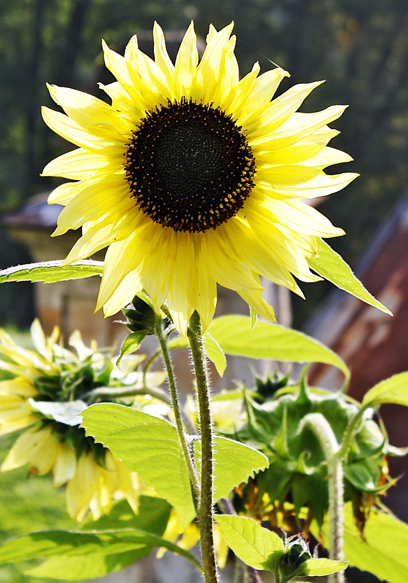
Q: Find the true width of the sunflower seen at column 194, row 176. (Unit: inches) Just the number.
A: 6.0
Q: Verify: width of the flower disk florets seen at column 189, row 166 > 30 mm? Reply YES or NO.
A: YES
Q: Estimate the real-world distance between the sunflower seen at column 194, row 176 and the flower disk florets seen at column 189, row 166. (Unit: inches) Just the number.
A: 0.2
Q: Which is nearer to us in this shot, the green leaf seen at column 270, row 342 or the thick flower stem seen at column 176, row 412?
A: thick flower stem
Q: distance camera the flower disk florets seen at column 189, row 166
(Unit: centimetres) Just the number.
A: 50.6
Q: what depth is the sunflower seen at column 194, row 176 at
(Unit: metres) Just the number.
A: 0.507
